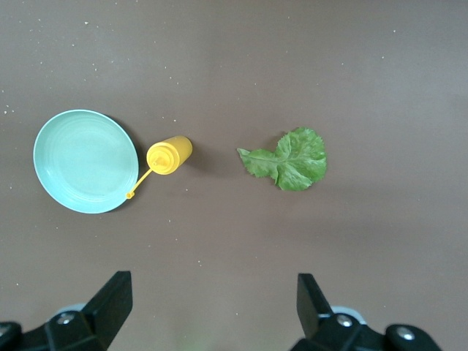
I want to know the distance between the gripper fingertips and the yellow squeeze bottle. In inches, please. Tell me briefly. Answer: 10.3 inches.
